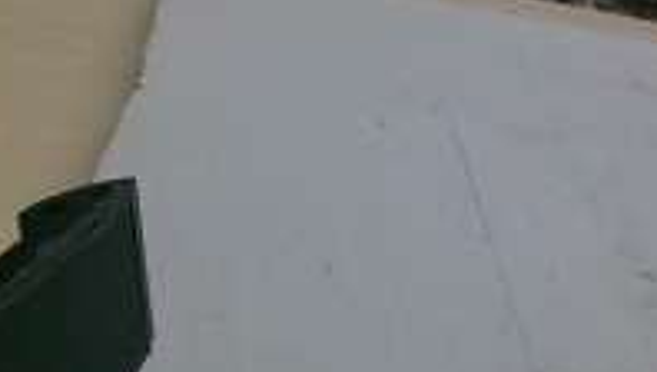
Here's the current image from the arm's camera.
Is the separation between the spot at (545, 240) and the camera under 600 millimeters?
Yes.

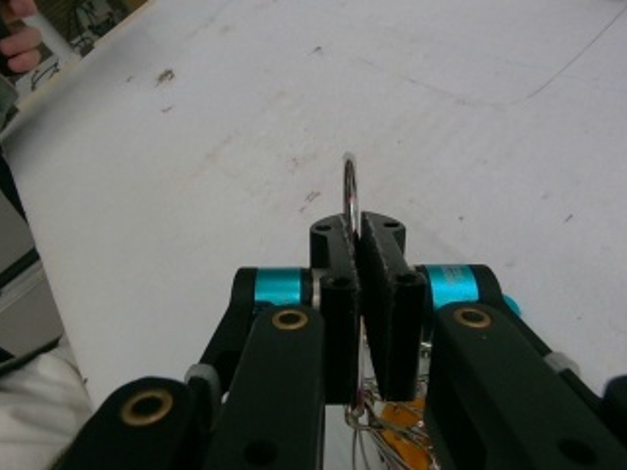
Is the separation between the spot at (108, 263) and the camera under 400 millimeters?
Yes.

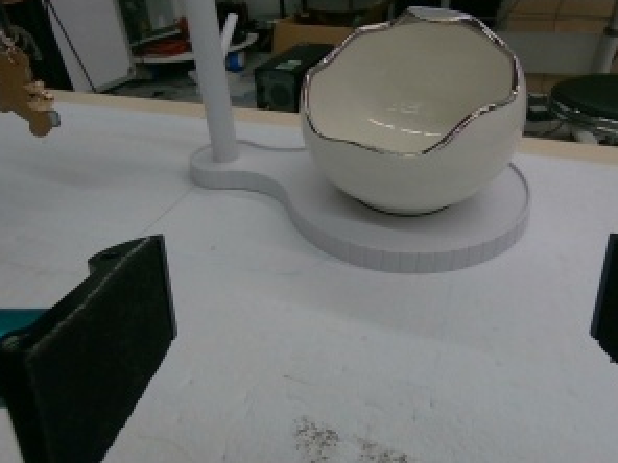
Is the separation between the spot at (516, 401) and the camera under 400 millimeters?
Yes.

